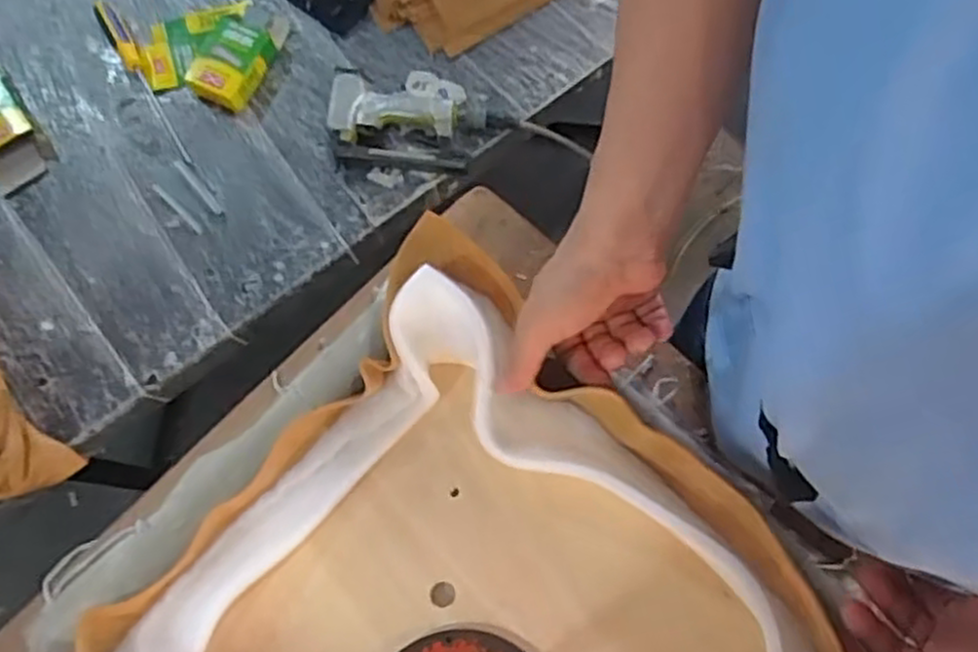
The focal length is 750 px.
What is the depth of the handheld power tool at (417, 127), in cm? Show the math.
Edge pixels: (327, 107), (488, 127)
Physical span across the view ≈ 22.0 cm
Span in pixels = √((488 − 327)² + (127 − 107)²) = 162 px
Depth = focal length × physical span / span in pixels = 750 × 22.0 / 162 = 101.9 cm
